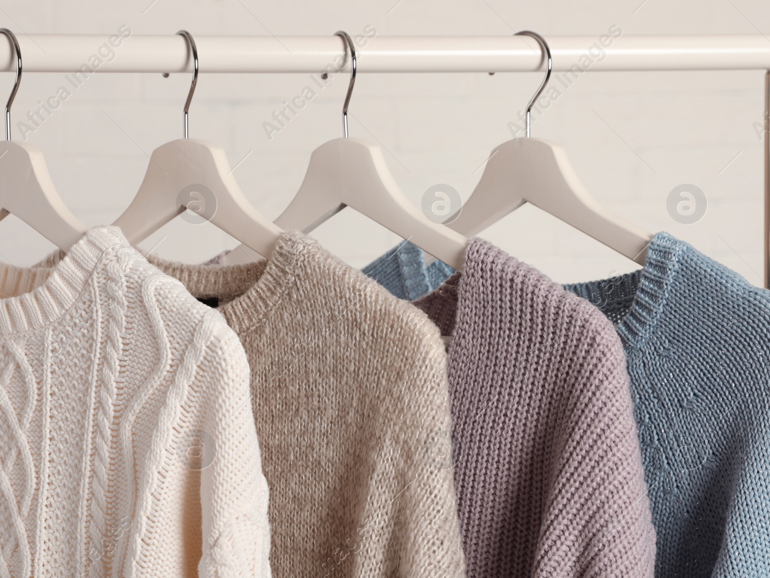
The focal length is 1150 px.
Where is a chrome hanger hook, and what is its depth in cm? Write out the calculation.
Position in the image: (18, 72)
Edges: (10, 139), (11, 30)
Size in pixels = √((11 − 10)² + (139 − 30)²) = 109 px
True size ≈ 9.4 cm
Distance from the camera = focal length × true size ÷ size in pixels = 1150 × 9.4 ÷ 109 = 99.2 cm
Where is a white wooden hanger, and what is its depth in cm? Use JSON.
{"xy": [5, 194], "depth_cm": 103.1}
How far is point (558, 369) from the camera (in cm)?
92.2
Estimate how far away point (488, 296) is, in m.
0.947
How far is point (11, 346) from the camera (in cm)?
100.2
